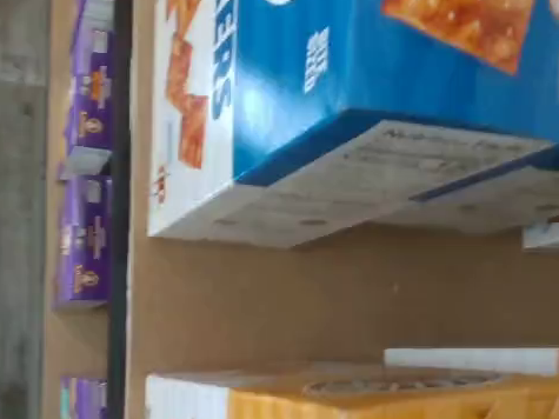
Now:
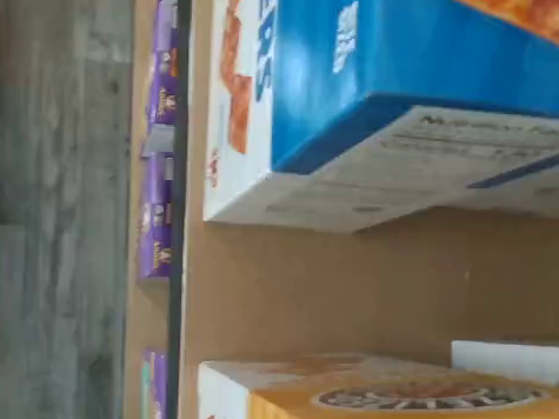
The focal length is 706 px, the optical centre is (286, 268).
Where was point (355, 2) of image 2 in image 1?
[327, 29]
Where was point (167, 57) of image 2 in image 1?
[88, 80]
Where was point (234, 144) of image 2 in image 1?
[187, 160]
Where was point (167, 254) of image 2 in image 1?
[90, 277]
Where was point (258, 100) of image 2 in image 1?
[216, 118]
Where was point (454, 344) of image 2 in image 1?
[387, 351]
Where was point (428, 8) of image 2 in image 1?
[395, 36]
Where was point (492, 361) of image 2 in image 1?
[424, 365]
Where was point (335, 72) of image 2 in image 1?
[307, 90]
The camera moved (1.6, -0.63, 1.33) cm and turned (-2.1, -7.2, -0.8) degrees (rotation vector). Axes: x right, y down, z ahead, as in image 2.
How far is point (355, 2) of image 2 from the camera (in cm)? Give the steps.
In image 1: (327, 29)
Lens distortion: small
With the camera's turn undone = (327, 29) rotated by (2.1, 7.2, 0.8) degrees = (422, -3)
Shift in x = 422 - 355 = 67 px
Pixels from centre = 422 - 286 = 136 px
Depth = (focal length * move right - pixels from centre * move ahead) / shift = (706 * 1.6 - 136 * 1.33) / 67 = (1129.6 - 180.88) / 67 = 948.72 / 67 = 14.2 cm
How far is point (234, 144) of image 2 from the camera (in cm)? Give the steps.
In image 1: (187, 160)
Lens distortion: small
With the camera's turn undone = (187, 160) rotated by (2.1, 7.2, 0.8) degrees = (278, 134)
Shift in x = 278 - 234 = 44 px
Pixels from centre = 278 - 286 = -8 px
Depth = (focal length * move right - pixels from centre * move ahead) / shift = (706 * 1.6 - (-8) * 1.33) / 44 = (1129.6 - (-10.64)) / 44 = 1140.24 / 44 = 25.9 cm
